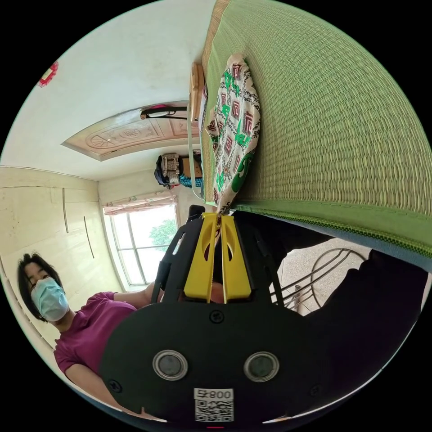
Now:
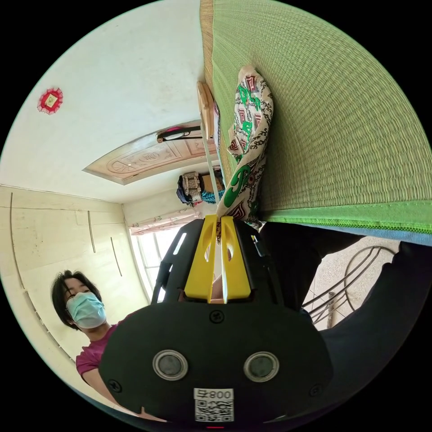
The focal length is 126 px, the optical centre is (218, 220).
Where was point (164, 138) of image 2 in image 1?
[148, 115]
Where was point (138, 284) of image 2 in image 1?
[111, 267]
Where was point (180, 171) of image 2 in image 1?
[160, 151]
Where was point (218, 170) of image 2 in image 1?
[199, 154]
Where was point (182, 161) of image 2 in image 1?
[163, 140]
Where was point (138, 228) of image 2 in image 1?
[112, 207]
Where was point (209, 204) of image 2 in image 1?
[186, 188]
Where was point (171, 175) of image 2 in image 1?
[150, 154]
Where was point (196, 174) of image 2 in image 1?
[176, 156]
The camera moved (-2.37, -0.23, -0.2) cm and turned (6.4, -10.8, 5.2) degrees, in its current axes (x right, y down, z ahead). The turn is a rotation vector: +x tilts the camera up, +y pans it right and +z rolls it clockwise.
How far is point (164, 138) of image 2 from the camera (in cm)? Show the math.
Same point in image 1: (148, 115)
Lens distortion: too large to triangulate
Estimated depth ~ 119.0 cm
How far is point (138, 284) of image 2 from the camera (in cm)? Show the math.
Same point in image 1: (111, 267)
Lens distortion: too large to triangulate
Estimated depth ~ 329.5 cm
